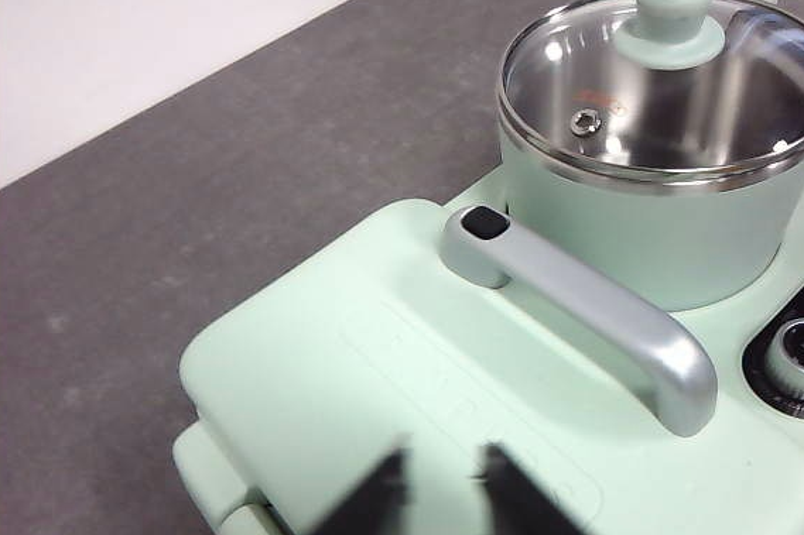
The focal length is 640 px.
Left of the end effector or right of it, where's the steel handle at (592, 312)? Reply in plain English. To bring the tool in line with the steel handle at (592, 312), nudge it right.
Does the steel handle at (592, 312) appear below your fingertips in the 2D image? No.
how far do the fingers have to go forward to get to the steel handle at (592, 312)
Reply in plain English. Along the tool axis, the steel handle at (592, 312) sits beyond the tool tip by 0.120 metres.
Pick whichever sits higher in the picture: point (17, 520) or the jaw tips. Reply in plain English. In the picture, the jaw tips appear higher than point (17, 520).
